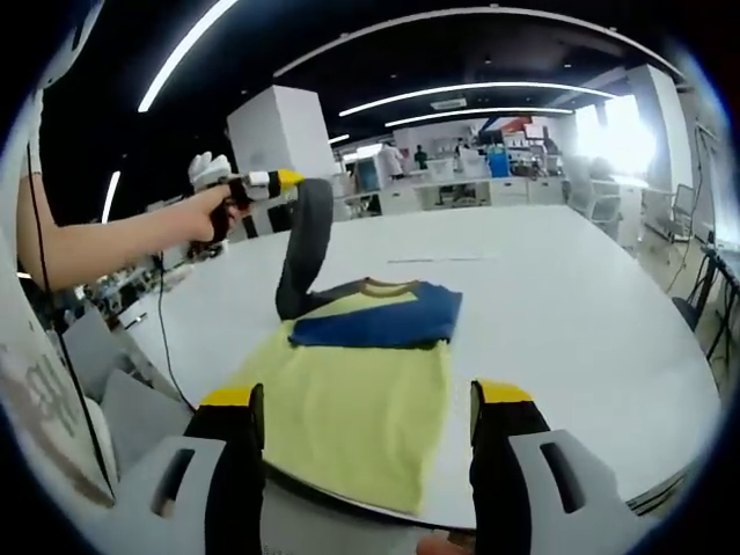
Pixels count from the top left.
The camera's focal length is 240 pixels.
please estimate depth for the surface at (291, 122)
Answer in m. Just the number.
2.686

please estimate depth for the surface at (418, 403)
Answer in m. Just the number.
0.266

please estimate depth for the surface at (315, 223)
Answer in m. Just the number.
0.401

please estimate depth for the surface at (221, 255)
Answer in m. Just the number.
1.452

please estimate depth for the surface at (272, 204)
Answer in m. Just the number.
3.095

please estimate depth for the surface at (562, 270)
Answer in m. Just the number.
0.432

